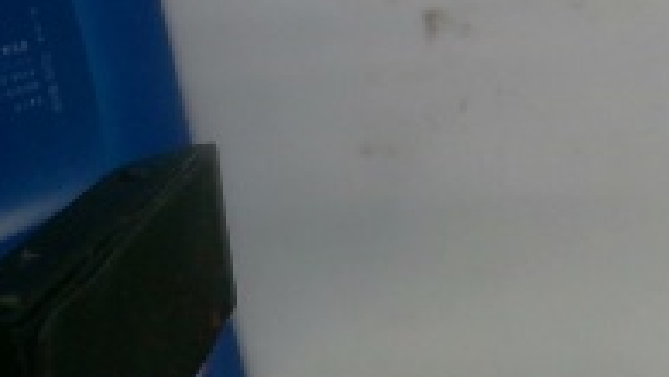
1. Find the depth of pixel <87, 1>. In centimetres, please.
From the lens, pixel <87, 1> is about 18.4 cm away.
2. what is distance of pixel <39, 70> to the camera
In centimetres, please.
Pixel <39, 70> is at a depth of 16.6 cm.
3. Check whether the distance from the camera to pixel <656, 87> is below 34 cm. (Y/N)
Y
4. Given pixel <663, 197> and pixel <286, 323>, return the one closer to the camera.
Between pixel <663, 197> and pixel <286, 323>, the one closer to the camera is pixel <663, 197>.
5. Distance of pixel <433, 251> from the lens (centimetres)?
In this image, the depth of pixel <433, 251> is roughly 22.8 cm.
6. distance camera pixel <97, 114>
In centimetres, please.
The distance between the camera and pixel <97, 114> comes out to 18.6 cm.
